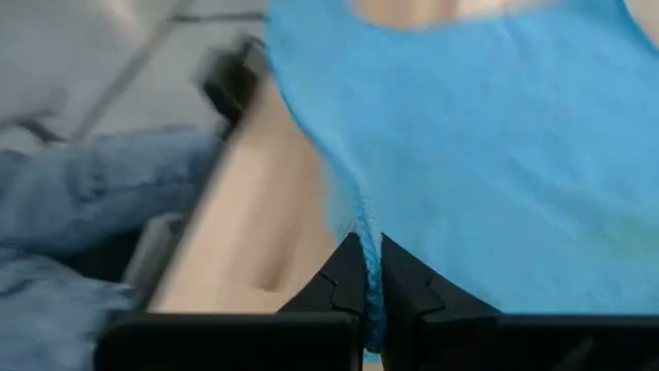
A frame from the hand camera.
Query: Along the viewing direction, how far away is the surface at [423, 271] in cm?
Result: ~7.6 centimetres.
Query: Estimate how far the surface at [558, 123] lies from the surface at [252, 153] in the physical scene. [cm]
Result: ~24.9 centimetres.
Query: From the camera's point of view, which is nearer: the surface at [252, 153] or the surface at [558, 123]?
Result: The surface at [558, 123].
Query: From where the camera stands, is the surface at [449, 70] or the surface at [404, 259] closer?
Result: The surface at [404, 259].
